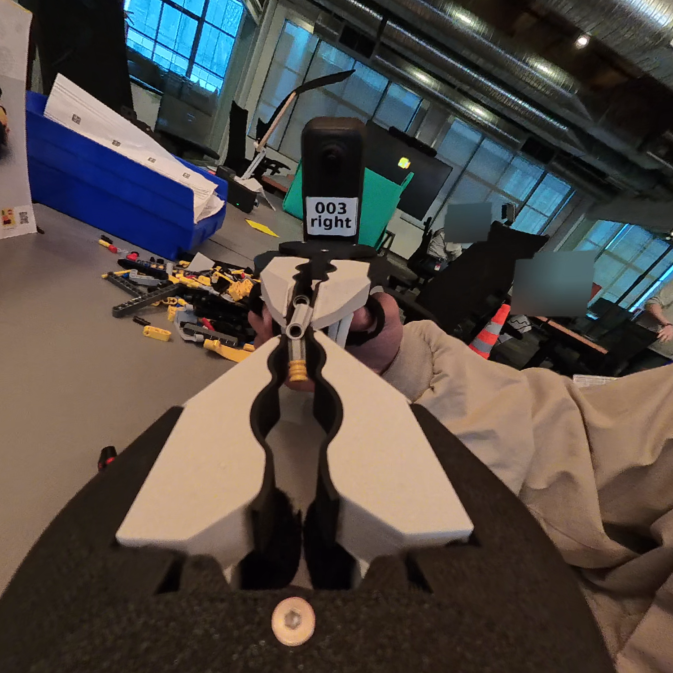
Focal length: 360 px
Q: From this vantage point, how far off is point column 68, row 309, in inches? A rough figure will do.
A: About 12 inches
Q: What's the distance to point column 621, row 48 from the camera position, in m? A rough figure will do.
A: About 3.29 meters
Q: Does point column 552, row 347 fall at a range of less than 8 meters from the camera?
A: Yes
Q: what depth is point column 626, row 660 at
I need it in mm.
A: About 295 millimeters
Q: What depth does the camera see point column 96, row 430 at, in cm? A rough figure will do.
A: About 21 centimeters
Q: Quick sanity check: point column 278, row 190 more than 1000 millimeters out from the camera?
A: Yes
